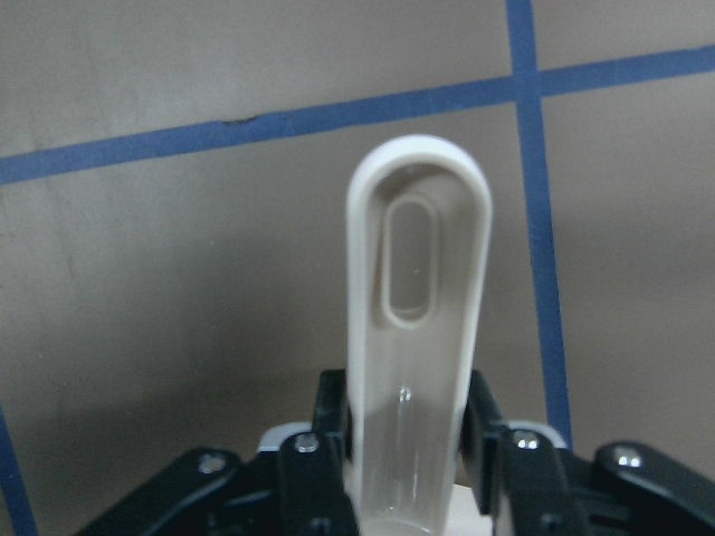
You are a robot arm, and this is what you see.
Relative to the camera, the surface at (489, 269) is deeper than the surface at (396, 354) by five centimetres.
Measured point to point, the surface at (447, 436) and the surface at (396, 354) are three centimetres apart.
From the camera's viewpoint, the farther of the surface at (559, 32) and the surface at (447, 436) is the surface at (559, 32).
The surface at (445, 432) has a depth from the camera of sixteen centimetres.
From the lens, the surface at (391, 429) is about seventeen centimetres away.
